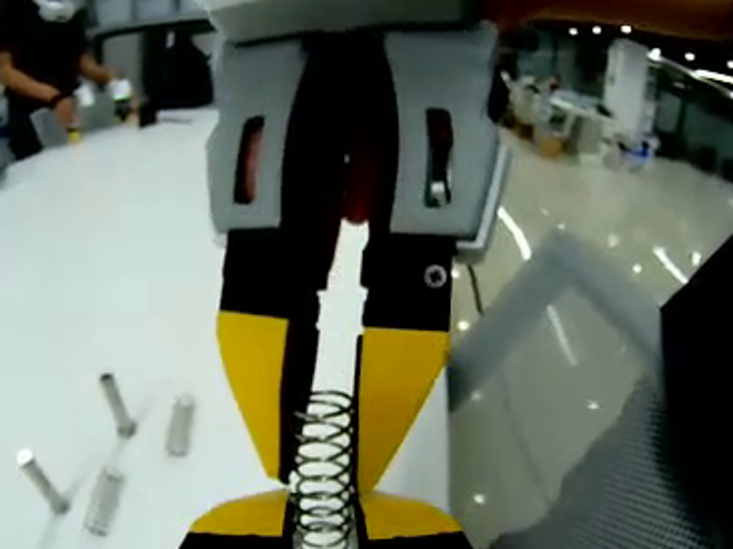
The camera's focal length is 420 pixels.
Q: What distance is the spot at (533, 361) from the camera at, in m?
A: It's about 0.317 m away.
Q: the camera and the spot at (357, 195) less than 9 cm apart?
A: No
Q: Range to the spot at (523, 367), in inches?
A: Approximately 12.8 in.
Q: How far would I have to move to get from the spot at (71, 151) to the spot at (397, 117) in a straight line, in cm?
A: Roughly 133.1 cm in a straight line.
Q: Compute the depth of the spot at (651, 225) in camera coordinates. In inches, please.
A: The spot at (651, 225) sits about 131.5 in away.
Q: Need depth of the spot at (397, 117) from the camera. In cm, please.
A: Its depth is about 10.2 cm.
